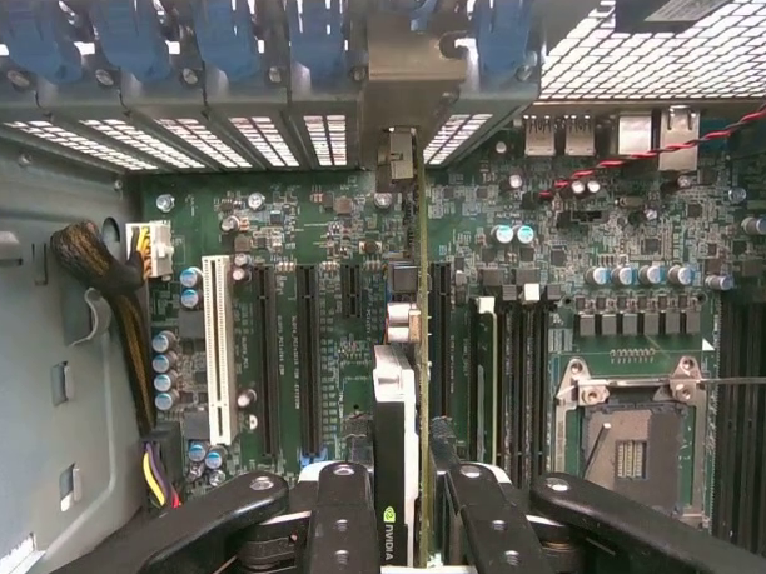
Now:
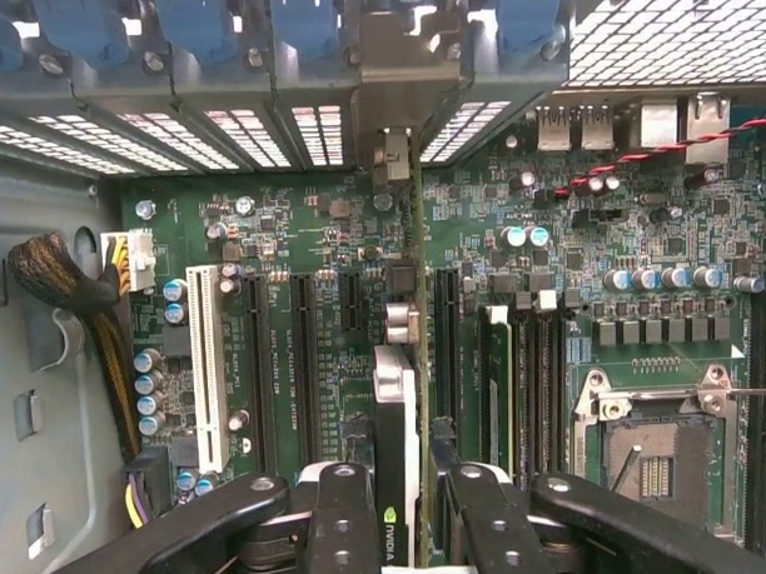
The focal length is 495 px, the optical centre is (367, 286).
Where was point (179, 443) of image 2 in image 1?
[191, 418]
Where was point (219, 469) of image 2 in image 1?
[228, 442]
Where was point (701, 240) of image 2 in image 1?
[676, 241]
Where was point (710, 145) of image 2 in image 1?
[678, 154]
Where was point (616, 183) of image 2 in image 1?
[597, 186]
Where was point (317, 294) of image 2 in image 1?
[320, 284]
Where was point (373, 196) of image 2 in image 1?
[374, 195]
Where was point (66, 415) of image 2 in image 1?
[93, 387]
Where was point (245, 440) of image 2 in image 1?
[252, 417]
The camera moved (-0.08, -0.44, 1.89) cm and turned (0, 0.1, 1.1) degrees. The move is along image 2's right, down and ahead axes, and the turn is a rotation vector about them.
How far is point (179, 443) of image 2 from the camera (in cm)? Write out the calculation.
In image 1: (191, 418)
Lens distortion: small
Without the rotation = (191, 418) rotated by (0, -0.1, -1.1) degrees = (193, 421)
Disparity in y = 421 - 443 = -22 px
Pixels from centre = 421 - 286 = 135 px
Depth = (focal length × move down - pixels from centre × move ahead) / disparity = (495 × (-0.44) - 135 × 1.89) / (-22) = (-217.8 - 255.15) / (-22) = -472.95 / (-22) = 21.5 cm
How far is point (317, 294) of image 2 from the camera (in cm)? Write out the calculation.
In image 1: (320, 284)
Lens distortion: small
Without the rotation = (320, 284) rotated by (0, -0.1, -1.1) degrees = (319, 285)
Disparity in y = 285 - 294 = -9 px, too small to triangulate
Depth by eye ≈ 21.3 cm
